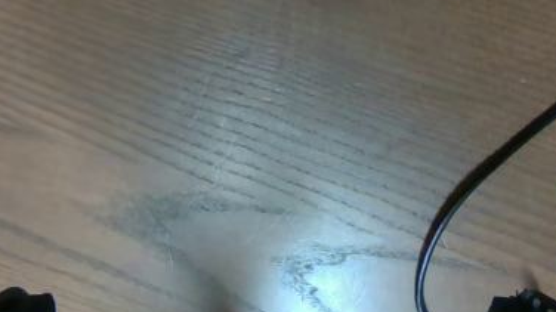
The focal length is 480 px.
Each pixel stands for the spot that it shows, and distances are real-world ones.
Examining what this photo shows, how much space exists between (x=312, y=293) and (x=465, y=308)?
3.30 inches

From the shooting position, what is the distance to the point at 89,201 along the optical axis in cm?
27.5

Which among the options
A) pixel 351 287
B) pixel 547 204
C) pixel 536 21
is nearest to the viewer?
pixel 536 21

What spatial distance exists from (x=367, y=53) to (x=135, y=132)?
0.128 m

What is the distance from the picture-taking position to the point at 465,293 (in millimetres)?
262

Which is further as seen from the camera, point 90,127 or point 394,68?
point 90,127

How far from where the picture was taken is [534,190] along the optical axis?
23.8cm

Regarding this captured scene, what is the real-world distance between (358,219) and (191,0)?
14.0 centimetres

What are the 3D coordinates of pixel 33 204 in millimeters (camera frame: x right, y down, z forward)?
(-145, 29, 282)

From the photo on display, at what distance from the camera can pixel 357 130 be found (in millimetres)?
240

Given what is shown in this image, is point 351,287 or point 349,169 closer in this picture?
point 349,169

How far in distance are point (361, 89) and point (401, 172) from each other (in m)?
0.047

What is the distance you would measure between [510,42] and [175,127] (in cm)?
16.8

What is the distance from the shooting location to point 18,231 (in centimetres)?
28.9

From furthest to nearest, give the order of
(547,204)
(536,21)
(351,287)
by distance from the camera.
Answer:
(351,287) > (547,204) > (536,21)

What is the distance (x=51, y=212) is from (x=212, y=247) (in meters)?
0.098

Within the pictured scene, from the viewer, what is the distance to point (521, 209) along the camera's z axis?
0.242 metres

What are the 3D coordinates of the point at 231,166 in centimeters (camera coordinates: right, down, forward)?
(-2.5, 0.5, 25.6)

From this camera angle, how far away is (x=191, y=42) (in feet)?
0.777

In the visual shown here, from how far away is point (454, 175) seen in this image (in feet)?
0.790

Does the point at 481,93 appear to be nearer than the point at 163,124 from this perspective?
Yes

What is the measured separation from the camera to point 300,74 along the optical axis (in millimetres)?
235

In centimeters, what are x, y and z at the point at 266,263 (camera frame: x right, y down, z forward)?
(-0.6, 6.1, 27.3)
